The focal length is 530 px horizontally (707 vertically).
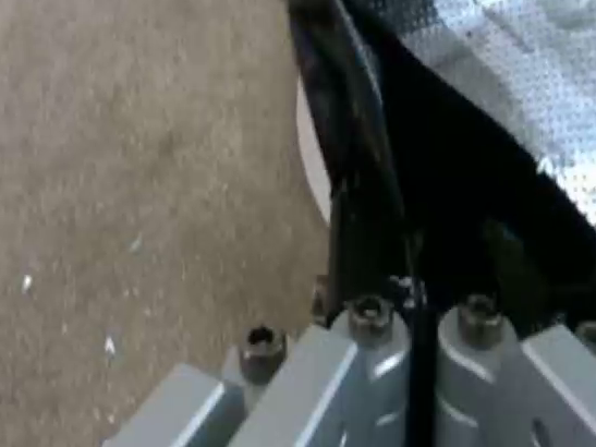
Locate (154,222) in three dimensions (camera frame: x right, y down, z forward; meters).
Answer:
(-0.091, -0.001, 0.349)

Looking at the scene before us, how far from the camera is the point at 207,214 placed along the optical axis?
35.6 centimetres

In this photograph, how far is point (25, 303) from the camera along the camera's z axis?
32.7cm

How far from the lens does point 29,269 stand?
332 mm

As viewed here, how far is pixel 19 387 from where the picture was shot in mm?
317

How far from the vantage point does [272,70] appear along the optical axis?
385 mm

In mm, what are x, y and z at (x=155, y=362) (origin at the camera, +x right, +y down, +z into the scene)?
(-85, 62, 332)

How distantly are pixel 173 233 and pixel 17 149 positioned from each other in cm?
10.3

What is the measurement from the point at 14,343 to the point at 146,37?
6.61 inches

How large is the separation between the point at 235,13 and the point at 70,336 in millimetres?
197

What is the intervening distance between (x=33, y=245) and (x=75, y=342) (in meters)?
0.052

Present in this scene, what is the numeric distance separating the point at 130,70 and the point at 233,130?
0.076 meters

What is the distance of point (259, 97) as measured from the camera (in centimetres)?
37.9

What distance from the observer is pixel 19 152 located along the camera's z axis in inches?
13.63

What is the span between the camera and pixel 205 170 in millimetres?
362

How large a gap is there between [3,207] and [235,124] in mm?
146

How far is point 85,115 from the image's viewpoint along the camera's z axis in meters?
0.358

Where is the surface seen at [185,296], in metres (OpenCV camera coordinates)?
(-0.069, 0.033, 0.342)
